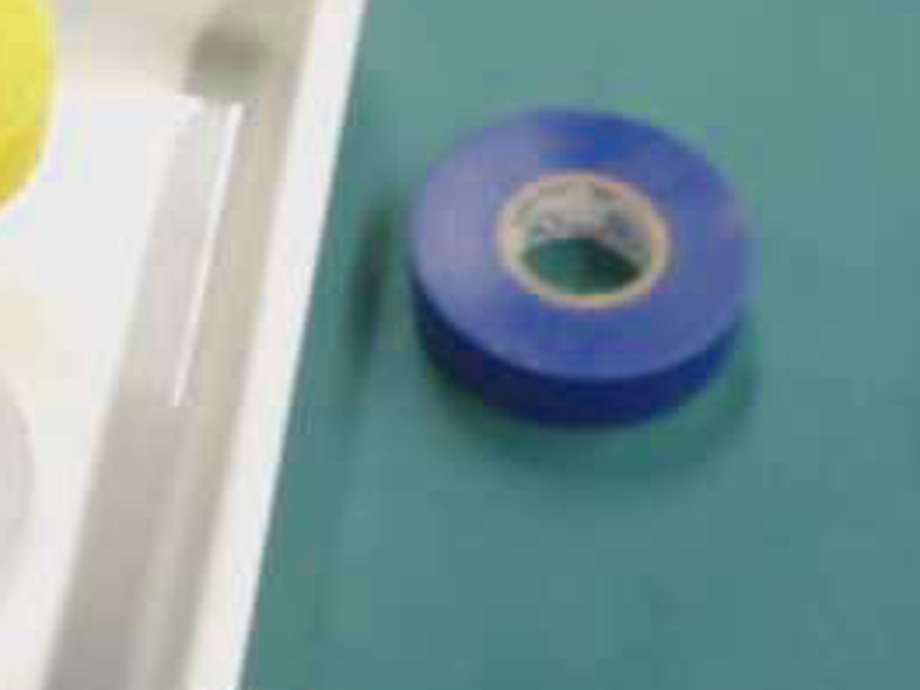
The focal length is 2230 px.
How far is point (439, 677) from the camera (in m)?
0.45
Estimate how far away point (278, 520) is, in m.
0.46
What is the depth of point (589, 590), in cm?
46.2
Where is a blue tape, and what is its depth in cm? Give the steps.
Position in the image: (592, 355)
Edges: (414, 266), (750, 266)
Size in the image = 750 − 414 = 336 px
Physical size ≈ 7.3 cm
Distance = focal length × physical size ÷ size in the image = 2230 × 7.3 ÷ 336 = 48.4 cm
